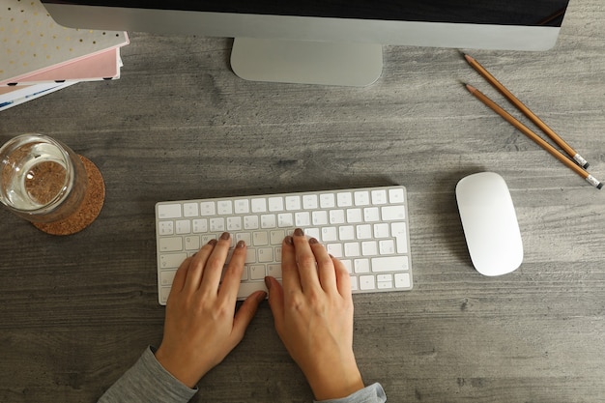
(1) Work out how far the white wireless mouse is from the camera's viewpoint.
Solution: roughly 35.8 inches
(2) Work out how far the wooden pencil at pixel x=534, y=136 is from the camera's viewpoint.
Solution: roughly 37.0 inches
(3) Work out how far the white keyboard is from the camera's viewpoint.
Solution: roughly 36.6 inches
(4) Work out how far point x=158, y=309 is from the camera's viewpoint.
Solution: roughly 36.7 inches
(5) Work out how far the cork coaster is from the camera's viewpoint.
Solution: roughly 37.0 inches
